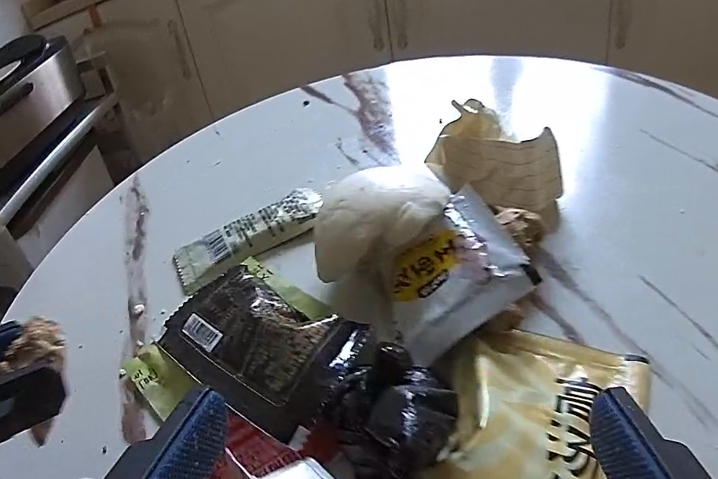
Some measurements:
[request] To drag a cursor across this photo from the black snack wrapper at (254, 344) to the knotted black plastic scrap at (404, 415), which way would you move the mouse, left or right?
[reply] right
[request] Imagine arms parked at each side of the frame. Which arm, left or right, would need to stretch more to reach the crumpled cream paper at (502, 160)?
[reply] left
[request] If a robot told to pick up whichever of the black snack wrapper at (254, 344) or the knotted black plastic scrap at (404, 415) is on the left grabbed the wrong one, which did it grab?
[reply] the knotted black plastic scrap
[request] If this photo were printed on thin paper and held up to a light, would the yellow label at (426, 267) look to the right or left of the narrow green sachet at (247, 234) when seen from the front?
[reply] right
[request] If the image is revealed gradually from the bottom up, which of the yellow label at (426, 267) or the lime-green packet at (152, 384) appears last?
[reply] the yellow label
[request] Scanning this photo from bottom to top, which do you reach first, the lime-green packet at (152, 384) or the narrow green sachet at (247, 234)?
[reply] the lime-green packet
